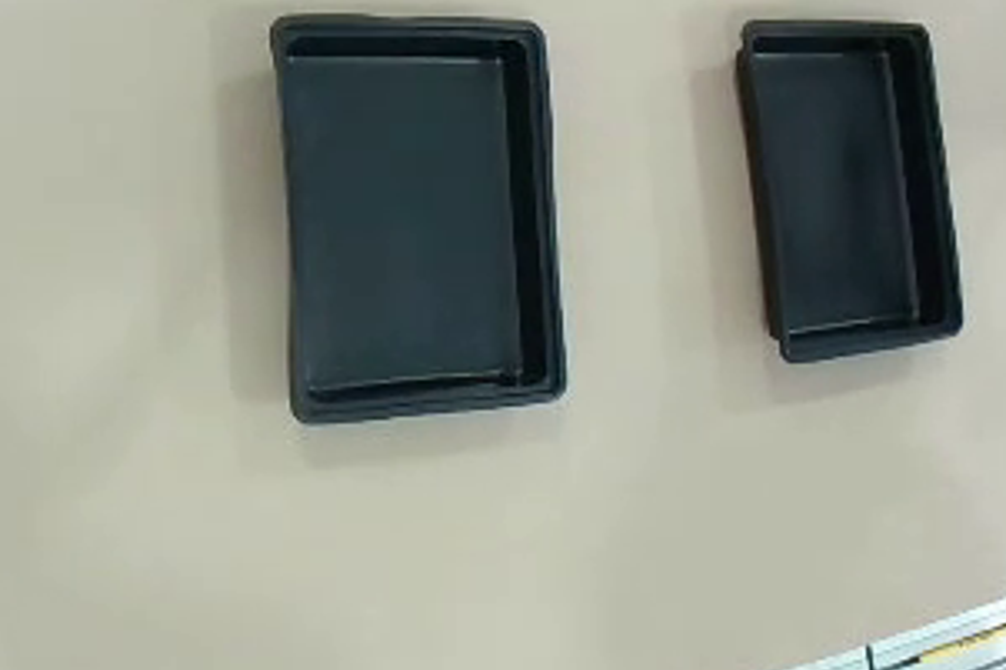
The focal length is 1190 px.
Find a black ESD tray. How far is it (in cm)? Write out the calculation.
Pixel: (418, 131)
Opposite edges: (410, 22), (429, 411)
Apparent size = √((429 - 410)² + (411 - 22)²) = 389 px
True size ≈ 19.0 cm
Distance = focal length × true size / apparent size = 1190 × 19.0 / 389 = 58.1 cm
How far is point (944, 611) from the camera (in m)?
0.723
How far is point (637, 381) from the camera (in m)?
0.637
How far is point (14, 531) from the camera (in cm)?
53.5
